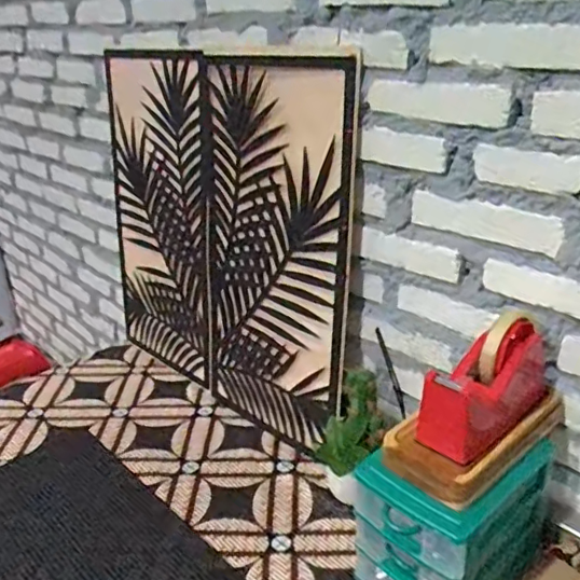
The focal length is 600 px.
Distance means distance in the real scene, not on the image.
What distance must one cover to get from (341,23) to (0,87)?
1.192 meters

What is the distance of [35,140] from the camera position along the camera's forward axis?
61.14 inches

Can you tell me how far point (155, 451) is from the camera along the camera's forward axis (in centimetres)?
97.0

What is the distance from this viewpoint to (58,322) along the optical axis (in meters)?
1.799

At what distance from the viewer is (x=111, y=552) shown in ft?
2.576

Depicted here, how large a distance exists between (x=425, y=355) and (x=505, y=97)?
13.29 inches

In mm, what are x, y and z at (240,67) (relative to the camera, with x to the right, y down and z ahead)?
(-69, -315, 852)

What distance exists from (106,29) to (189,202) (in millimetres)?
353

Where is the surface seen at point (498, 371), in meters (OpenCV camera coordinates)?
(0.208, 0.081, 0.599)

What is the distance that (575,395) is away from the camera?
2.161 feet

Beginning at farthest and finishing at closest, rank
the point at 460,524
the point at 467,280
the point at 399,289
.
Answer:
the point at 399,289
the point at 467,280
the point at 460,524

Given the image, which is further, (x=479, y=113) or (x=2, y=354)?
(x=2, y=354)

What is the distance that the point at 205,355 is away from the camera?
1.098 meters

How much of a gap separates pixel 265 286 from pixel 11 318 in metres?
1.514

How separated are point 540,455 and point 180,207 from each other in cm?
67.8

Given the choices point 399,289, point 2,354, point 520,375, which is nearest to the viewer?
point 520,375

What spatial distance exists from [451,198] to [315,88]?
0.736 ft

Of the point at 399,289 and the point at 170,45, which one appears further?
the point at 170,45

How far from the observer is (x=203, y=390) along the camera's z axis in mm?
1113

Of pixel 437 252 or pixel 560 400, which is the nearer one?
pixel 560 400

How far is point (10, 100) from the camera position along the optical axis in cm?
165.1

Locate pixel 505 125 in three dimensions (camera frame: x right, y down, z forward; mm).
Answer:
(221, -169, 619)

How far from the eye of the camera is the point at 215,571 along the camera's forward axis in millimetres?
760
